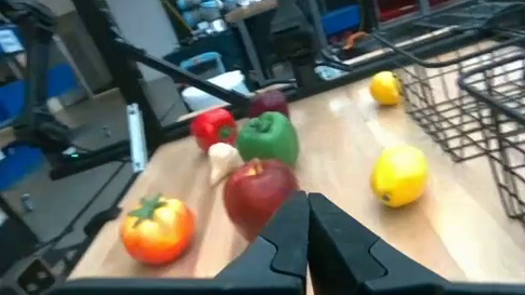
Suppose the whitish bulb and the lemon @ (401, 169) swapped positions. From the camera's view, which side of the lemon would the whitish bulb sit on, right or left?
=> right
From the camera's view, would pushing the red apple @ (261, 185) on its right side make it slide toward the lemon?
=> no
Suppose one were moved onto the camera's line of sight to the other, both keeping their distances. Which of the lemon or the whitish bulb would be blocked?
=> the whitish bulb
